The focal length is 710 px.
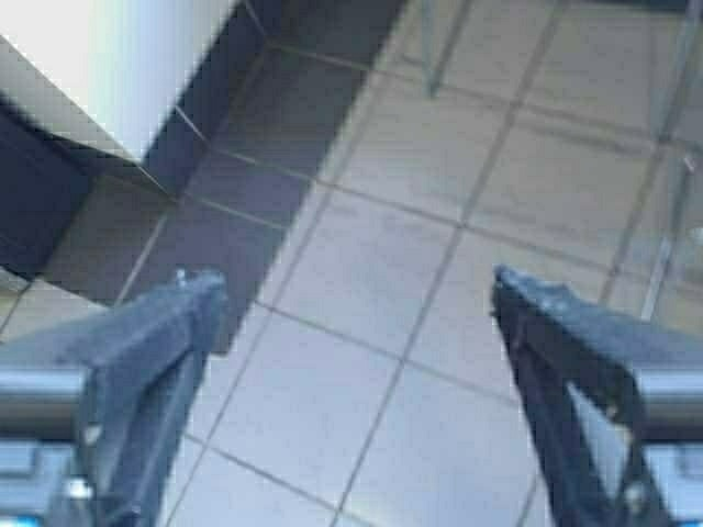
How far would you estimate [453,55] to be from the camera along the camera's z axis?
150.0cm

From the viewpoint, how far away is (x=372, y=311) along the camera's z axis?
1.344m

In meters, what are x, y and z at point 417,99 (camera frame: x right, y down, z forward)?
(0.072, -0.306, 1.482)

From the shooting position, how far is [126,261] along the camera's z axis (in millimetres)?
1505

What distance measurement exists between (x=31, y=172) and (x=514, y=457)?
3.532 ft

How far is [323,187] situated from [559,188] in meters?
0.475

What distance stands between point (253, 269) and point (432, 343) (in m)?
0.401

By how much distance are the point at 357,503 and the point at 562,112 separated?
84.2 centimetres

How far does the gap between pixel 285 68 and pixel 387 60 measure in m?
0.237

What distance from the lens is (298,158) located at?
1.498 m

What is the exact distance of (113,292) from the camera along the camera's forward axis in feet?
4.869

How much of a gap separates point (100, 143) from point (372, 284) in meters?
0.585

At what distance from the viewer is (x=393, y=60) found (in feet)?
5.015

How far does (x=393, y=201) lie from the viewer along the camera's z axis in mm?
1413

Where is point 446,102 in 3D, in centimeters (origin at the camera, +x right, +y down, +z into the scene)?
(13.0, -29.6, 146.5)

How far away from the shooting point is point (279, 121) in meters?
1.542

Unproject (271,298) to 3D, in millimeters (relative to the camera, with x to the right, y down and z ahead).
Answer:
(-223, 107, 1401)

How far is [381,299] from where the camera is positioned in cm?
134.9
